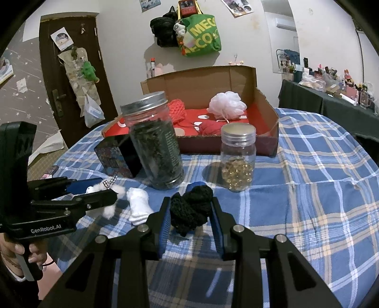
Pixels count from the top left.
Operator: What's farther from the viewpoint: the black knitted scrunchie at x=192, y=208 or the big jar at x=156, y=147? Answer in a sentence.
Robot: Comparing the black knitted scrunchie at x=192, y=208 with the big jar at x=156, y=147, the object at greater depth is the big jar.
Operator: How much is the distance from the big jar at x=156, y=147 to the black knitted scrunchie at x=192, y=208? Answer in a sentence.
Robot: Measured in 3D, the distance from the big jar at x=156, y=147 to the black knitted scrunchie at x=192, y=208 is 8.7 centimeters.
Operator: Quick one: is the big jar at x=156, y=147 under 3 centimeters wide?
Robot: nope
